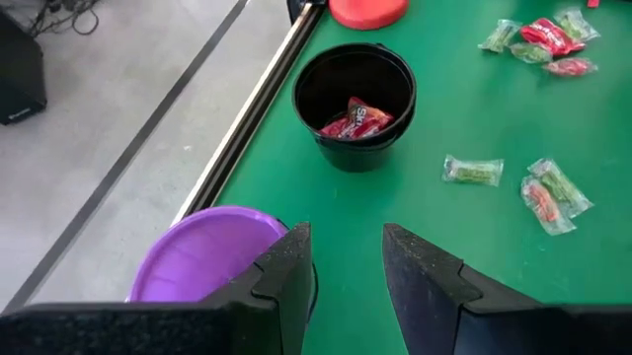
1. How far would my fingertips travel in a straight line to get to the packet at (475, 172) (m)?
Something like 0.376 m.
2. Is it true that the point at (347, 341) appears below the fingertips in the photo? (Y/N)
Y.
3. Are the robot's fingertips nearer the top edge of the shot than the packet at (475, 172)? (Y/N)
N.
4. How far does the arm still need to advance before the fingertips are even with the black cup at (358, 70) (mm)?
Close to 364 mm.
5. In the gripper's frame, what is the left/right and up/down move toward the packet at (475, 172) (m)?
Move 0.198 m to the right and 0.080 m down.
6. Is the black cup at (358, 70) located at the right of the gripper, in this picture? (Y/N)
Y.
